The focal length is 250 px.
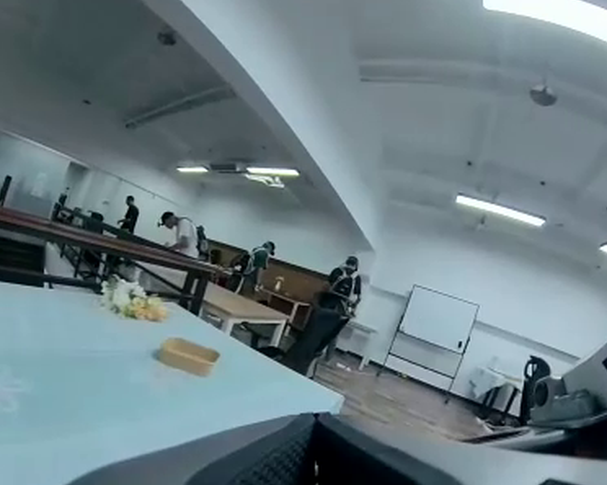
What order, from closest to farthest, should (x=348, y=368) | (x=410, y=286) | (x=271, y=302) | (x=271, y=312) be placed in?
(x=271, y=312), (x=348, y=368), (x=410, y=286), (x=271, y=302)

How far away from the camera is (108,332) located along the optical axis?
600 millimetres

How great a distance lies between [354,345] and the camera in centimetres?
433.7

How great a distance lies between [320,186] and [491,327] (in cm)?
372.7

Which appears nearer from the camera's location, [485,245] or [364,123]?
[364,123]

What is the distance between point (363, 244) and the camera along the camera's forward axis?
4.487m

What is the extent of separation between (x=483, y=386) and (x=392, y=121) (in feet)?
13.070

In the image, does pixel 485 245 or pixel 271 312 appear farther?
pixel 485 245

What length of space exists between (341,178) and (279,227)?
3137 millimetres

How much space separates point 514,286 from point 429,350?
1929 millimetres

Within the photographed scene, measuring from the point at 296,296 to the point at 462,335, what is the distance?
3.275 meters

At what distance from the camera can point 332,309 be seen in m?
1.511

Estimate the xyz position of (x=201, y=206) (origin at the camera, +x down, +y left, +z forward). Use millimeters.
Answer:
(-1085, 2890, 6917)

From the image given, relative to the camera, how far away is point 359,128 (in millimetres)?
2906

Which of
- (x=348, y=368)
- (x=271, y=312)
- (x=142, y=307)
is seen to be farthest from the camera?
(x=348, y=368)

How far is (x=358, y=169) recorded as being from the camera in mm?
3117

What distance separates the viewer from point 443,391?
11.256ft

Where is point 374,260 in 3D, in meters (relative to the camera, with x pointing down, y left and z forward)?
(0.322, -1.363, 4.651)

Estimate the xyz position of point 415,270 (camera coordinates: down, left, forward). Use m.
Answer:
(0.462, -2.058, 4.298)

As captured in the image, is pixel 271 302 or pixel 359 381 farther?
pixel 271 302

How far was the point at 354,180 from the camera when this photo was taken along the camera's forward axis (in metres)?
3.082

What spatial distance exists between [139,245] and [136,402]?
97.4 centimetres

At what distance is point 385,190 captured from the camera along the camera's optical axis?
4.387 meters
